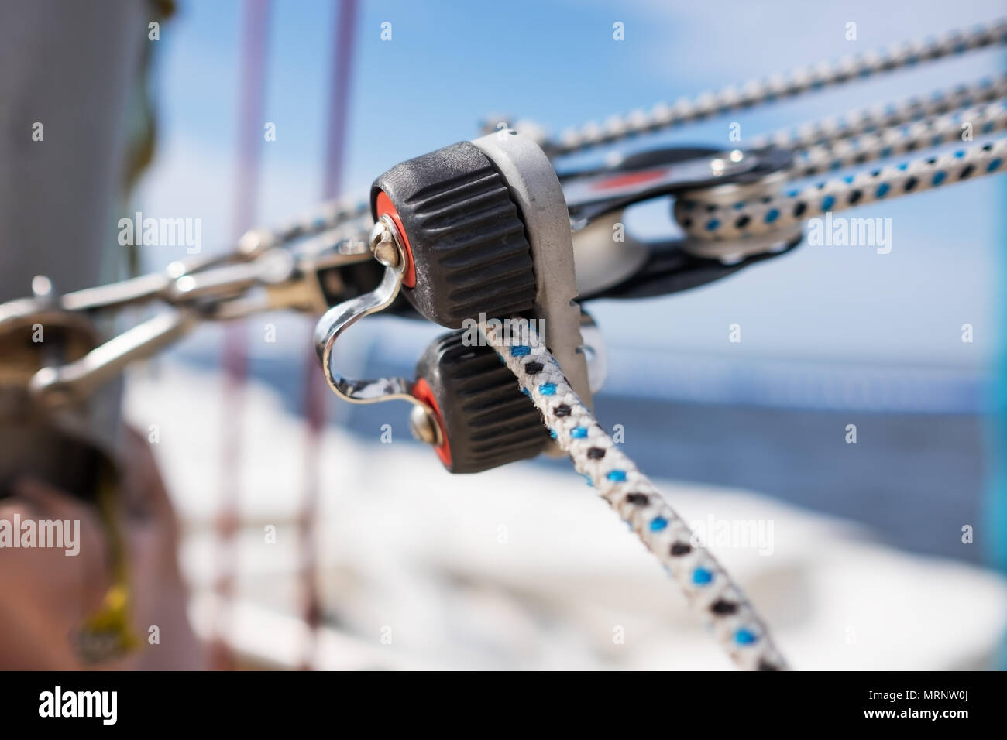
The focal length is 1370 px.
Before the grasp: does the curved metal hook at (348, 319) fit within a 0.01 m grip aperture?
[A] No
[B] Yes
Answer: [A] No
Can you measure the red plastic washer at (393, 215) to the ribbed black roller at (459, 234)?
[A] 0.034 m
[B] 0.016 m
Answer: [B] 0.016 m
The red plastic washer at (393, 215) length?
[A] 0.039 m
[B] 0.021 m
Answer: [B] 0.021 m
What's the depth to the ribbed black roller at (459, 234)?
[A] 0.528 m
[B] 0.138 m
[C] 0.270 m
Answer: [C] 0.270 m
Please tell me the depth of the curved metal hook at (348, 319) as seen from the camera.
[A] 1.655 m
[B] 0.913 m
[C] 0.278 m
[D] 0.504 m
Answer: [C] 0.278 m
